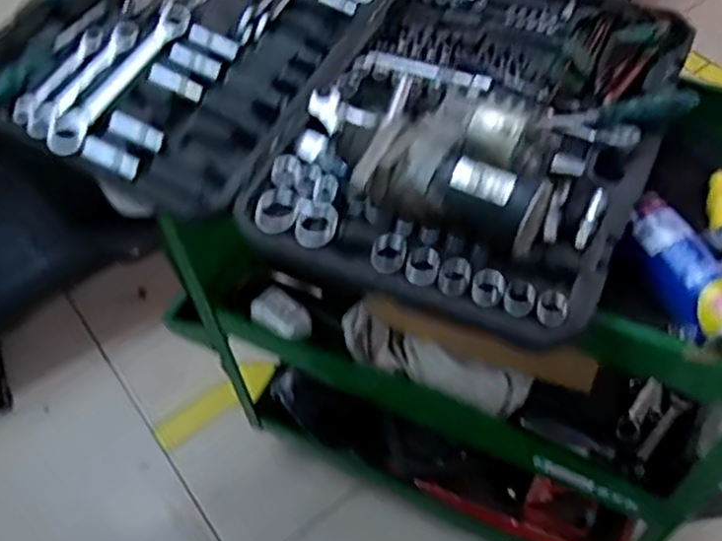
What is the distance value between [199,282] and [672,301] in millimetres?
612

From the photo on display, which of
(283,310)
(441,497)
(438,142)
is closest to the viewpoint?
(438,142)

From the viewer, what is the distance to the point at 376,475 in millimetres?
1348

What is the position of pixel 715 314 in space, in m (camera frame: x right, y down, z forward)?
(0.322, 0.040, 0.656)

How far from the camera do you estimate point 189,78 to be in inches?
31.49

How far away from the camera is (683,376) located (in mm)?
652

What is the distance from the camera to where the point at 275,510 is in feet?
4.80

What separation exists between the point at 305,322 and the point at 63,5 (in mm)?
512

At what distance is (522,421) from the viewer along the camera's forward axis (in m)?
0.97

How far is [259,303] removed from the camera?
104.4cm

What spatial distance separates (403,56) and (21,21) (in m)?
0.43

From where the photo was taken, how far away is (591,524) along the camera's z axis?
46.07 inches

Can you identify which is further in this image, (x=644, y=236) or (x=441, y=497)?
(x=441, y=497)

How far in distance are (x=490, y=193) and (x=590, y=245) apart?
124mm

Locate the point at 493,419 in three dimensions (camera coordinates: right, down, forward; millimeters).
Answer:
(179, 201, 969)

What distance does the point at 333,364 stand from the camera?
1.03m

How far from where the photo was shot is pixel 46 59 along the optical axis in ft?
2.58

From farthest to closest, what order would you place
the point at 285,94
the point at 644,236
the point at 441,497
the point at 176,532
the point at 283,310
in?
the point at 176,532, the point at 441,497, the point at 283,310, the point at 285,94, the point at 644,236

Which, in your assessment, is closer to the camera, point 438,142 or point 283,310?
point 438,142

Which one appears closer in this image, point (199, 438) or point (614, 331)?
point (614, 331)

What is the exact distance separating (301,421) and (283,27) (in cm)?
78.3

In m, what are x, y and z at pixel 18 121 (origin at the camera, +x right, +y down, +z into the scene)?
(-0.360, -0.156, 0.749)

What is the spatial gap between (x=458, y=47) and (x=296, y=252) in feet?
1.09
